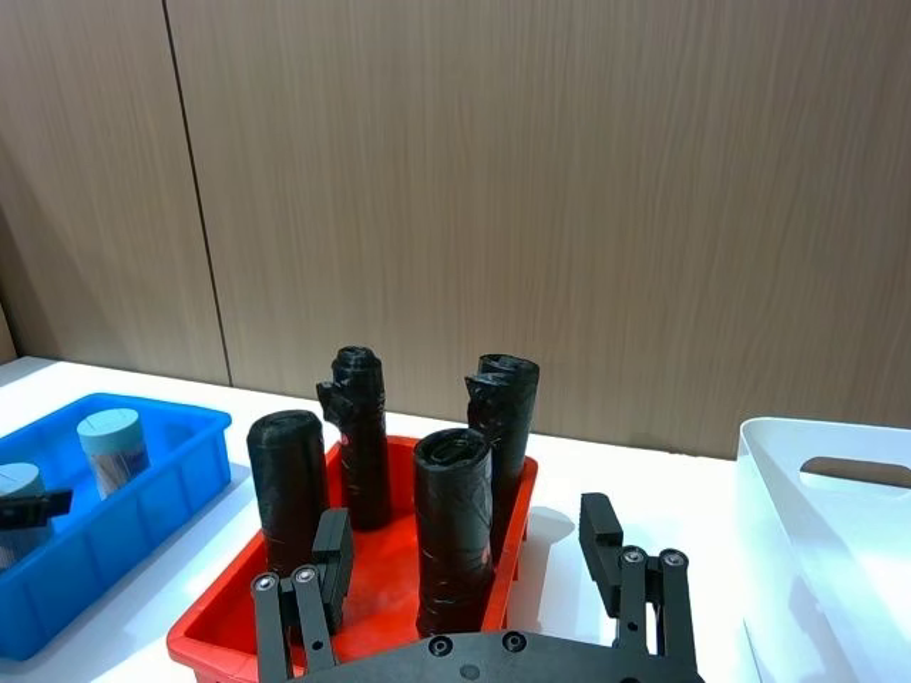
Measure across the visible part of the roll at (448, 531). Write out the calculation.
Actual size ~ 4.2 cm
Edge pixels: (418, 532), (490, 531)
Size in pixels = sqrt((490 - 418)**2 + (532 - 531)**2) = 72 px
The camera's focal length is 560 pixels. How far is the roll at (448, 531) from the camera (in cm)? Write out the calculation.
Depth = focal length * actual size / size in pixels = 560 * 4.2 / 72 = 32.7 cm
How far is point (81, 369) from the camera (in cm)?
81.7
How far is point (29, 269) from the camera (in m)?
0.80
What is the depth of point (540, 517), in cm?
51.0
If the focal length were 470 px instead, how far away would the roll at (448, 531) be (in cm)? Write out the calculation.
Depth = focal length * actual size / size in pixels = 470 * 4.2 / 72 = 27.4 cm
